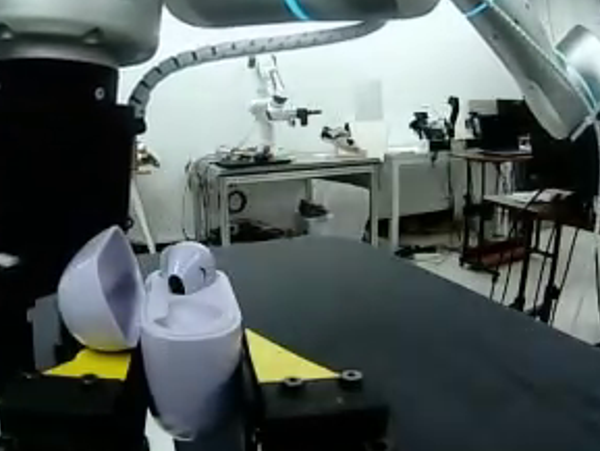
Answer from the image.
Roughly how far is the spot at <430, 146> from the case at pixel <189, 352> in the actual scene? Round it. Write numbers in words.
Three hundred twenty centimetres
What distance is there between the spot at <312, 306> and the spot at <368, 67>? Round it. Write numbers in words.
Three hundred eighteen centimetres
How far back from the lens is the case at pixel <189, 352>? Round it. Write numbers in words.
Nine centimetres
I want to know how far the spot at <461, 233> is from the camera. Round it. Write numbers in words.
Three hundred sixty-one centimetres
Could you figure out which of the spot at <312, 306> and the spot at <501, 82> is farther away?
The spot at <501, 82>
